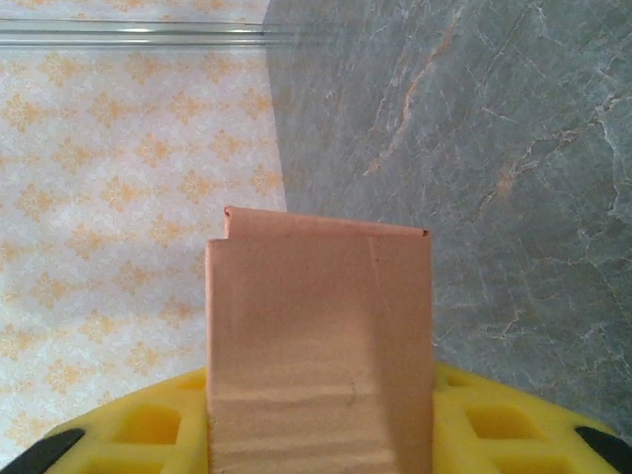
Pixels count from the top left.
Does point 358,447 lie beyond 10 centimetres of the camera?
No.
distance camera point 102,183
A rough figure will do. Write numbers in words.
Sixty-eight centimetres.
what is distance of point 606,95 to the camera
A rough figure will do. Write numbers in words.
Sixteen centimetres.
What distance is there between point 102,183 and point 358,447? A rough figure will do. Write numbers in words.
Seventy-two centimetres.
